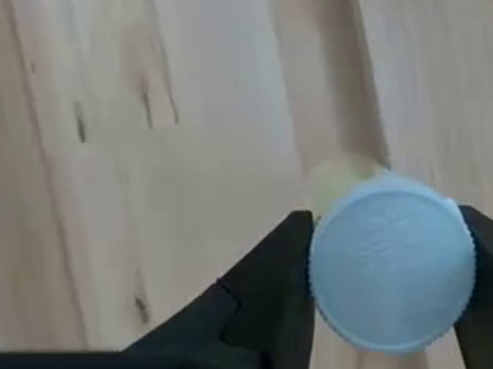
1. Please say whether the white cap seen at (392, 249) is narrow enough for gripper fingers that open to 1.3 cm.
No.
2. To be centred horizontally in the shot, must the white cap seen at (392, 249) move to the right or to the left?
Left.
